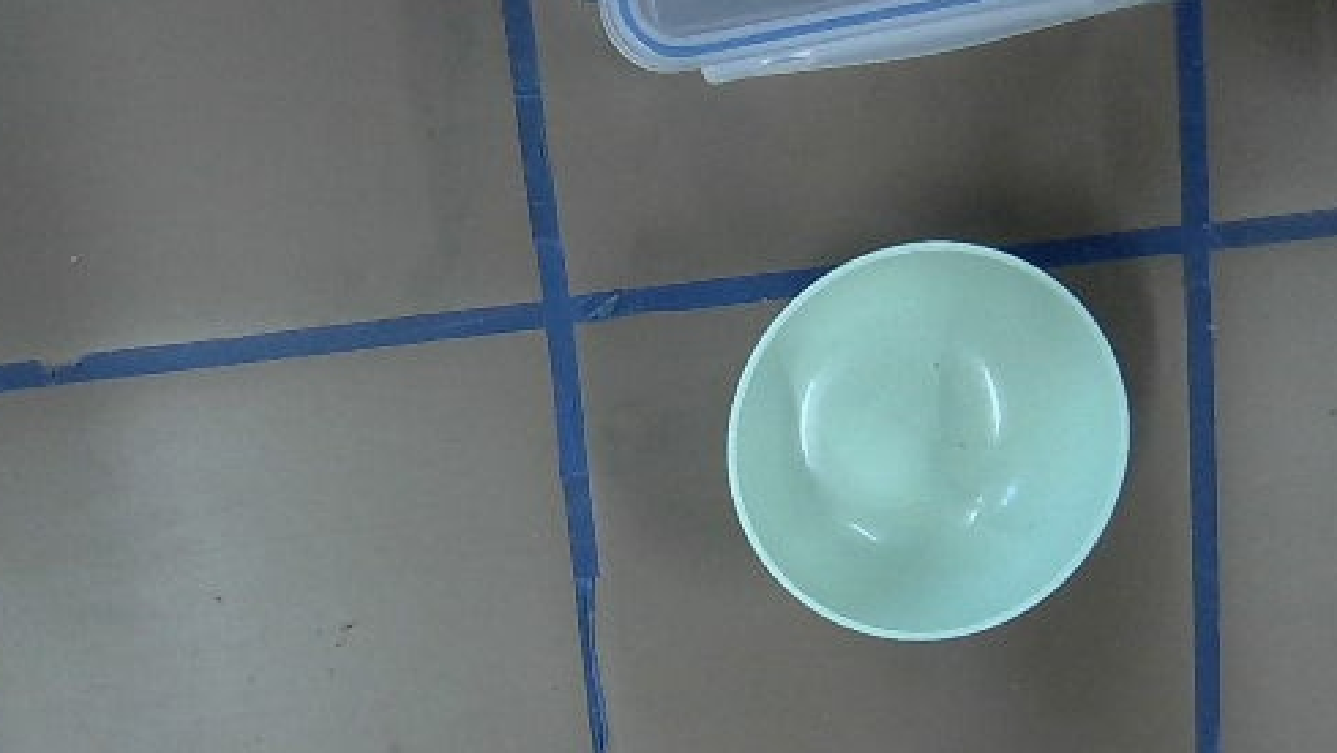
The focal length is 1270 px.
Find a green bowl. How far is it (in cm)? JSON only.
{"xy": [931, 437], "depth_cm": 47.7}
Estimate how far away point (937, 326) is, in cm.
46.5
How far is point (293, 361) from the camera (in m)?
0.471
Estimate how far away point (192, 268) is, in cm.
46.4
